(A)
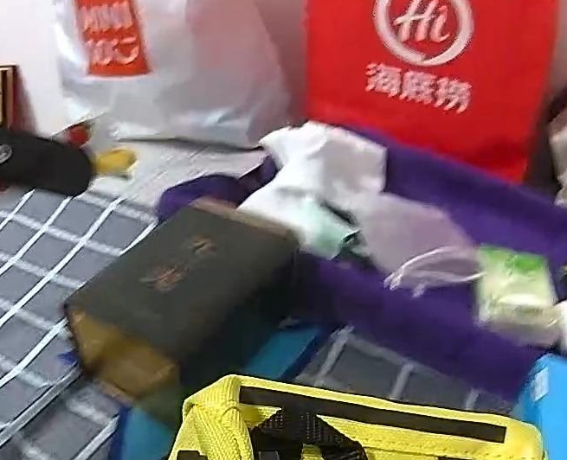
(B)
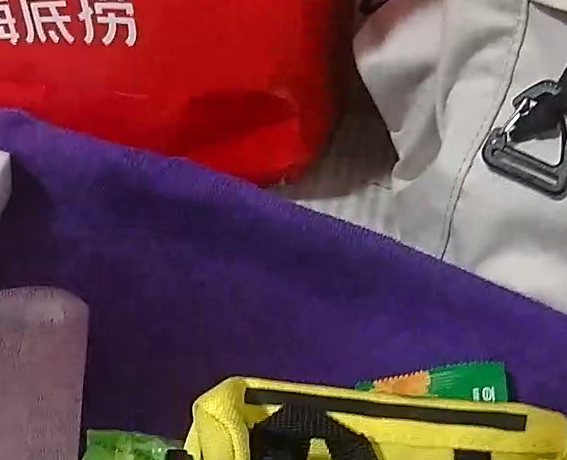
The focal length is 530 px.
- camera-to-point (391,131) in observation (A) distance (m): 0.506
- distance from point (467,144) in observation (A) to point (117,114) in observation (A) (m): 0.350
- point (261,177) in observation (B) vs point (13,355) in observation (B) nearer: point (13,355) in observation (B)
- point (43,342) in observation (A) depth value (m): 0.307
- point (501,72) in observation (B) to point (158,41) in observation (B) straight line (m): 0.131
